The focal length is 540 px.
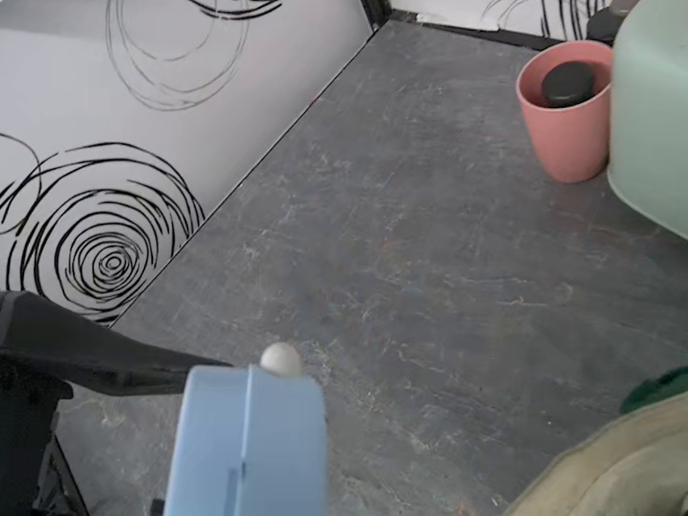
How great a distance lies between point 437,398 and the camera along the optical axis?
48.2cm

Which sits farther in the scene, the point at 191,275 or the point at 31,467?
the point at 191,275

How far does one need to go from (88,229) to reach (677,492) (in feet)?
2.217

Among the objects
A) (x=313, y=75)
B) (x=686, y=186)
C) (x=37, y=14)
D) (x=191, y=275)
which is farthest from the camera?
(x=313, y=75)

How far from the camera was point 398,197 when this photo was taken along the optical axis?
62.2 centimetres

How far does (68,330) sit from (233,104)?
64.7 cm

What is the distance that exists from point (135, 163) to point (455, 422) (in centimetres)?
51.2

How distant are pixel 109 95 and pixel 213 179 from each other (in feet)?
0.627

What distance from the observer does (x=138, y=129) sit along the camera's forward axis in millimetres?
693

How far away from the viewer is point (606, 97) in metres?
0.453

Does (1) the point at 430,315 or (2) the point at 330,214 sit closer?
(1) the point at 430,315

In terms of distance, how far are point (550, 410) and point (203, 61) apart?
1.890 ft

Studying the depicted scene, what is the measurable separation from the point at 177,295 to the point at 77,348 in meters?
0.527

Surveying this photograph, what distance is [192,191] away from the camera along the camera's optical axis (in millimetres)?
782

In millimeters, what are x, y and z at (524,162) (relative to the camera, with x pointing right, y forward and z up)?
(183, 580, 93)

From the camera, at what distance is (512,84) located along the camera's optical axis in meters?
0.645

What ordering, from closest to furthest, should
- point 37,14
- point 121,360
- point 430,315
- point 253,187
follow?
point 121,360, point 430,315, point 37,14, point 253,187

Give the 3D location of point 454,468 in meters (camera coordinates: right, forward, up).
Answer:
(0.086, 0.445, -0.158)

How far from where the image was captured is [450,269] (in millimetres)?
546

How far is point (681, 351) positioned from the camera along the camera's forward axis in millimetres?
430

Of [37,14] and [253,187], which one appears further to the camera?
[253,187]

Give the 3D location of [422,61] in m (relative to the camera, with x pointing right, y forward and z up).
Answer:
(0.100, 0.730, 0.243)

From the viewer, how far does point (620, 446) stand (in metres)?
0.222
